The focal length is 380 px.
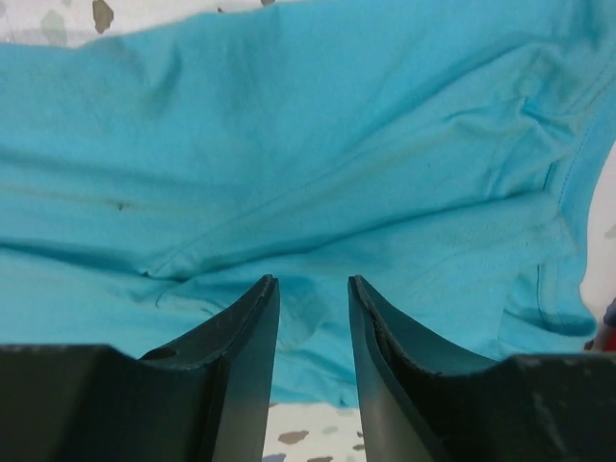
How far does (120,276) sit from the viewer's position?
20.1 cm

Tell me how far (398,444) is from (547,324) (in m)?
0.197

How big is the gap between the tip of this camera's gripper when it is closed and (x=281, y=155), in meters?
0.065

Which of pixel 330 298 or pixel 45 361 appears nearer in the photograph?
pixel 45 361

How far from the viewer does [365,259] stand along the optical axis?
20.0cm

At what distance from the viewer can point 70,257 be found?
0.196 meters

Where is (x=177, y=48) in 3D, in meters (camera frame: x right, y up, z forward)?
(-0.059, 0.080, 0.159)

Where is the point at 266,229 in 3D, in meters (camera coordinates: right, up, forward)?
(-0.025, 0.004, 0.192)

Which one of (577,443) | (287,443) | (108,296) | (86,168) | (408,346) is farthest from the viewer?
(287,443)

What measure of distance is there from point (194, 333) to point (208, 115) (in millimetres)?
114

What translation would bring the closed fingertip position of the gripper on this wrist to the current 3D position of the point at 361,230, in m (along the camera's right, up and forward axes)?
(0.025, 0.021, 0.045)

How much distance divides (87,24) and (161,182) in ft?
0.231

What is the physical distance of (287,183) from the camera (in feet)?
0.604

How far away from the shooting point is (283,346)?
0.722 ft

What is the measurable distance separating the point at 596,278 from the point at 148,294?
0.250 metres

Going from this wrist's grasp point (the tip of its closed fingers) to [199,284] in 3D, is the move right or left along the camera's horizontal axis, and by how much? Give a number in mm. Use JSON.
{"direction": "left", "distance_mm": 61}

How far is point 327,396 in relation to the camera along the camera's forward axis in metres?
0.238

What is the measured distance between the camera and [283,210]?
0.617 ft

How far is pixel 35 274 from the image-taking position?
200 mm

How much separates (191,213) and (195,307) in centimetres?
5.5

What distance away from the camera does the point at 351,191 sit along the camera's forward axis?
18.4 cm

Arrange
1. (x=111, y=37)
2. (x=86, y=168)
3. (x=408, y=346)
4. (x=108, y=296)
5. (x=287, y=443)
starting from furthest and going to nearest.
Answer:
(x=287, y=443)
(x=108, y=296)
(x=86, y=168)
(x=111, y=37)
(x=408, y=346)

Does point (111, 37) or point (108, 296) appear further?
point (108, 296)

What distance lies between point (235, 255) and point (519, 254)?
152 millimetres

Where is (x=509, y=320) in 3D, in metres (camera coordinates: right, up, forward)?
(0.113, -0.048, 0.219)

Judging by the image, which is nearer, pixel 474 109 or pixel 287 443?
pixel 474 109

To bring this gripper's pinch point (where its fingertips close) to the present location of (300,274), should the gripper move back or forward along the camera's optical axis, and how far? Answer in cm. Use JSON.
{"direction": "forward", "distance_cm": 5.3}
